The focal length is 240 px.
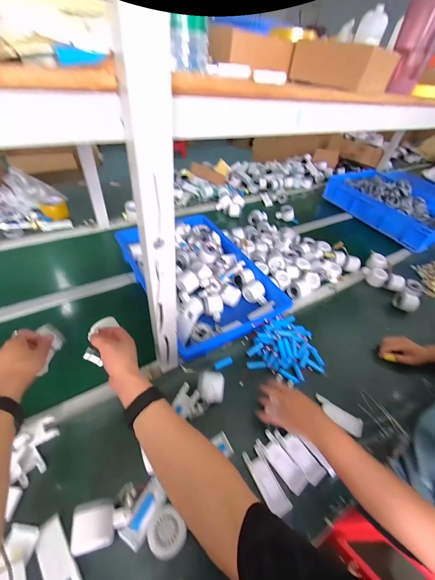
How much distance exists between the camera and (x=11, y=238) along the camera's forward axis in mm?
931

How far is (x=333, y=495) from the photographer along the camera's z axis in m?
0.468

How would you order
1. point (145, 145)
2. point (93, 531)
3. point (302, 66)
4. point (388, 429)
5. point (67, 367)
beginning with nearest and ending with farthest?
1. point (145, 145)
2. point (93, 531)
3. point (302, 66)
4. point (388, 429)
5. point (67, 367)

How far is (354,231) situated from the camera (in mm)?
1387

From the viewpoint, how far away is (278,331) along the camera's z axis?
0.660 metres

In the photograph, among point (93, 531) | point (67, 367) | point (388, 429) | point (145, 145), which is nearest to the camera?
point (145, 145)

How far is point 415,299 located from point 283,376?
1.888 ft

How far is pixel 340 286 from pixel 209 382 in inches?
27.16

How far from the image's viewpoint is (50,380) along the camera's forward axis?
0.678 meters

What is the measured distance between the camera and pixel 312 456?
1.672 feet

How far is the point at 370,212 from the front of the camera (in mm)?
1275

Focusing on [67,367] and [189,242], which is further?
[189,242]

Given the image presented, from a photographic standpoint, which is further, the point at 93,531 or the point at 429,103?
the point at 429,103

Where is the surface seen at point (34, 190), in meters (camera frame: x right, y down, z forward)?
(-0.823, -0.447, 1.090)

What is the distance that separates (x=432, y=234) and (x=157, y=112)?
1360 mm

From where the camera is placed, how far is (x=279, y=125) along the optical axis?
37.8cm

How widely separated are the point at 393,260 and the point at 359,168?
3.659 ft

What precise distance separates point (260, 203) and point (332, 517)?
4.426 ft

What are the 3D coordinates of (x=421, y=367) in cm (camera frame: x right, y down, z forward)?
(55.4, 21.2, 66.1)

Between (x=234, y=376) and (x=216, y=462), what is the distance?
0.273 m

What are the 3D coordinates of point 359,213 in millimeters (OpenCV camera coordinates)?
(779, -421, 1334)

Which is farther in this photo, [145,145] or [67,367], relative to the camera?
[67,367]

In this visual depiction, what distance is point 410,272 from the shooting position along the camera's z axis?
1.111 metres
